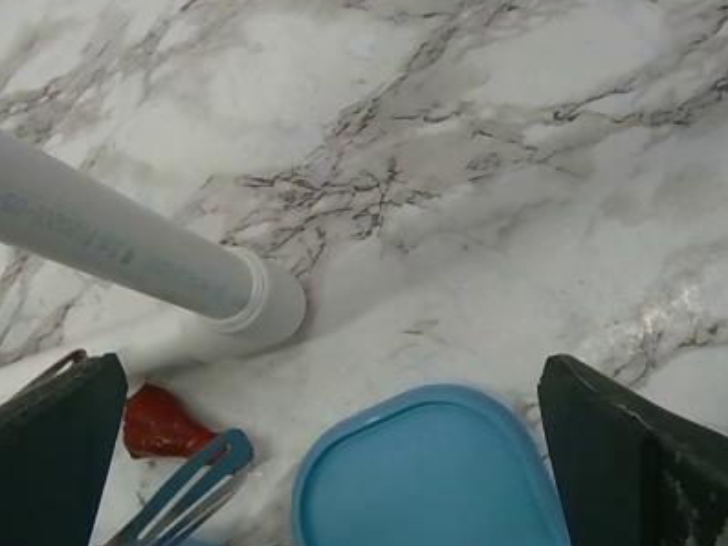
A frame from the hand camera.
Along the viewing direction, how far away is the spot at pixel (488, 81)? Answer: 30.6 cm.
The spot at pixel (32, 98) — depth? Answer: 40.0 cm.
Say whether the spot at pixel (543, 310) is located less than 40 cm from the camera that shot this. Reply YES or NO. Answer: YES.
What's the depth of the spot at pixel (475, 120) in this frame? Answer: 30.4 cm.
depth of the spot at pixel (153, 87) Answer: 37.0 cm.
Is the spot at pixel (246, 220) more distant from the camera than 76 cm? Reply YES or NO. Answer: NO.
